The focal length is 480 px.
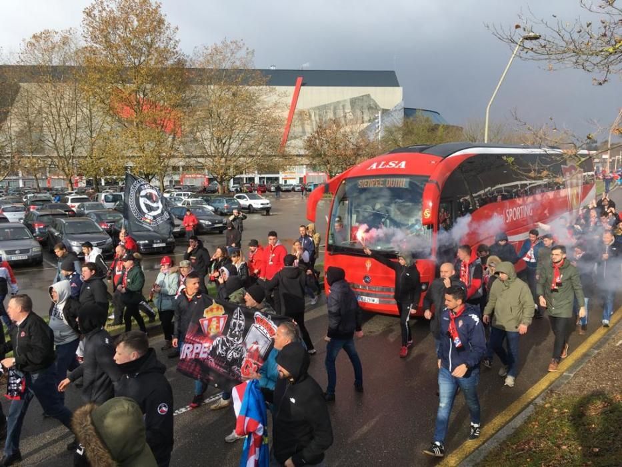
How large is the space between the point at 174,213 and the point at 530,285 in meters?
20.5

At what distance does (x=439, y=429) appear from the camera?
4859 millimetres

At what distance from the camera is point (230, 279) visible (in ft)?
24.0

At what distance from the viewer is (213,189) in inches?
2344

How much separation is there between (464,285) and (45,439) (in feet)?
18.3

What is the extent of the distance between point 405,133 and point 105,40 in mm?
21416

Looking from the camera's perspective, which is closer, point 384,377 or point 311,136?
point 384,377

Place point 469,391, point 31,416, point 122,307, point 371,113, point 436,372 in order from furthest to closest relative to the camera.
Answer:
point 371,113
point 122,307
point 436,372
point 31,416
point 469,391

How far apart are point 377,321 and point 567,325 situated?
3801 millimetres

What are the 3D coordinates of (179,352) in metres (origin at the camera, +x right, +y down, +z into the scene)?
(-2.11, 1.90, 7.66)

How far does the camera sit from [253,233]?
86.3 ft

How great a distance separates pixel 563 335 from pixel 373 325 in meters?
3.62

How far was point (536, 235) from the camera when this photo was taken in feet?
32.1

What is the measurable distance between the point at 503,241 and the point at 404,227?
6.29 ft

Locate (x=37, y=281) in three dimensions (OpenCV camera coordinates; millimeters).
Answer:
(-8346, 1476, 14633)

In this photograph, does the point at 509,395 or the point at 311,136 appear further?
the point at 311,136

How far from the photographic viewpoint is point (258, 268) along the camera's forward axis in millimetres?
9773

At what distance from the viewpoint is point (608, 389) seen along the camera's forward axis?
225 inches

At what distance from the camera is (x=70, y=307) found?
18.5 ft

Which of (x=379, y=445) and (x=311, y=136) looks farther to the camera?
(x=311, y=136)

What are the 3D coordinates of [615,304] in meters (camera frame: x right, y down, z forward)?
(6.54, 1.53, 10.30)

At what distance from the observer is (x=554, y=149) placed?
603 centimetres

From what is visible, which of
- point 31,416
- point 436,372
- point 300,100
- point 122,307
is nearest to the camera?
point 31,416
